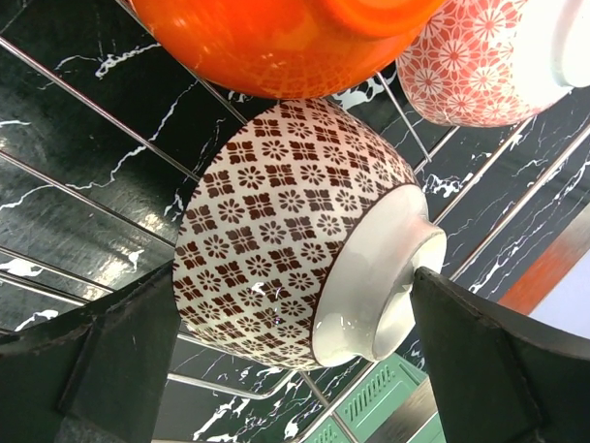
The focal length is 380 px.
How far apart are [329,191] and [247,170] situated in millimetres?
25

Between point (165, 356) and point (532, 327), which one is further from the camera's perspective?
point (165, 356)

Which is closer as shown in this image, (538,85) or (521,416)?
(521,416)

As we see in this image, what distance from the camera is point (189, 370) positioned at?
9.72 inches

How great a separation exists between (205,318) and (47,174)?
9.1 centimetres

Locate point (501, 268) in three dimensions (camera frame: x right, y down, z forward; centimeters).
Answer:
(22.5, 5.2, 40.7)

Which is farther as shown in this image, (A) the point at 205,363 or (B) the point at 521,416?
(A) the point at 205,363

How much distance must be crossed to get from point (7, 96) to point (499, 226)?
0.373 m

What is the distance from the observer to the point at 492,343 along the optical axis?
0.081 metres

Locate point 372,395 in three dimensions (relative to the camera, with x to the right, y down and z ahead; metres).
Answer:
(0.073, 0.165, 0.355)

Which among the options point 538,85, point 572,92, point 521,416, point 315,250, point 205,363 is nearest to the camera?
point 521,416

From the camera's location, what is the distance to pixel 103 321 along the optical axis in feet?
0.297

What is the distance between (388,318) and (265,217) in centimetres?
5.5

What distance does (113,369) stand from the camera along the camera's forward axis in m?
0.092

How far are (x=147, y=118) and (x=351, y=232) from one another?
104 millimetres

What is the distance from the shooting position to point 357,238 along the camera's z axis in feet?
0.362

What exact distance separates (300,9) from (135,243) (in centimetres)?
14.2

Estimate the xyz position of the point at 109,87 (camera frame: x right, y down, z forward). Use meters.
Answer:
(-0.072, -0.052, 0.148)

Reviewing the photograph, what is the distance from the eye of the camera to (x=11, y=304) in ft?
0.557

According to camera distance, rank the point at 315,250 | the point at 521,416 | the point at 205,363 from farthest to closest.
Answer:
the point at 205,363 → the point at 315,250 → the point at 521,416

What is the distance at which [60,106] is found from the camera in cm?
14.3

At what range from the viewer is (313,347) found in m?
0.118

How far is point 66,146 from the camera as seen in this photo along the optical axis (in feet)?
0.493
